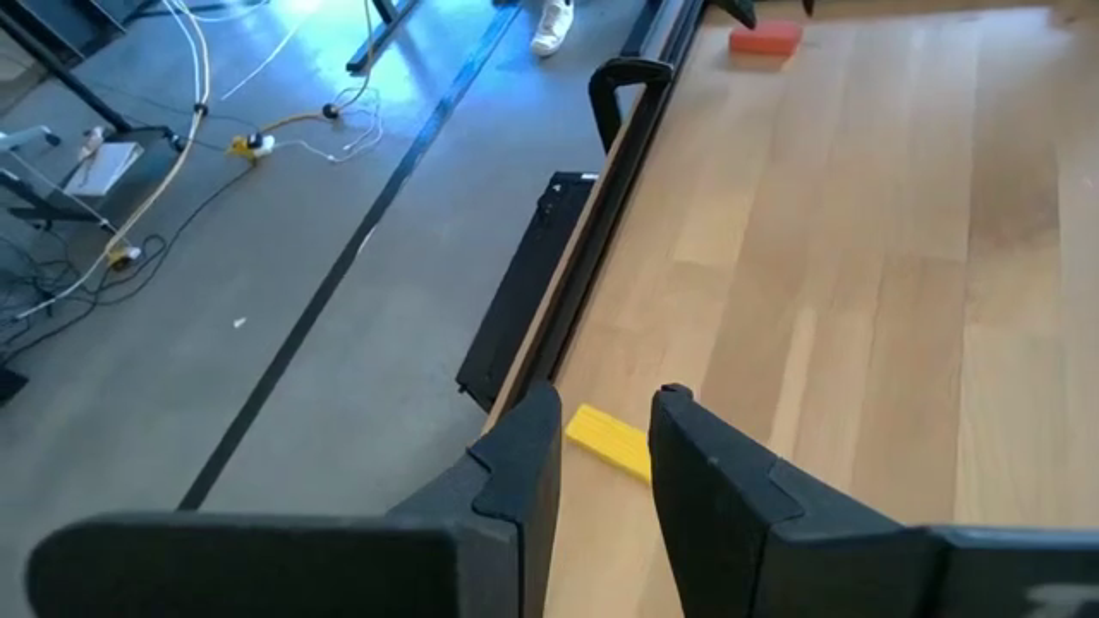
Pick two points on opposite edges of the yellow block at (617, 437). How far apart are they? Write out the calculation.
Physical size ≈ 2.8 cm
Endpoints: (604, 461), (626, 422)
Size in the image = √((626 − 604)² + (461 − 422)²) = 45 px
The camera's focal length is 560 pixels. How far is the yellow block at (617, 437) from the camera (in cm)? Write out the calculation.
Distance from the camera = focal length × physical size / size in the image = 560 × 2.8 / 45 = 34.8 cm
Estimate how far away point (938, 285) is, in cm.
35.6
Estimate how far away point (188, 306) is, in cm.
192.9
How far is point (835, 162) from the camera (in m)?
0.437
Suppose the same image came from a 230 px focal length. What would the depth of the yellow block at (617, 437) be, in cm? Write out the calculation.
Distance from the camera = focal length × physical size / size in the image = 230 × 2.8 / 45 = 14.3 cm
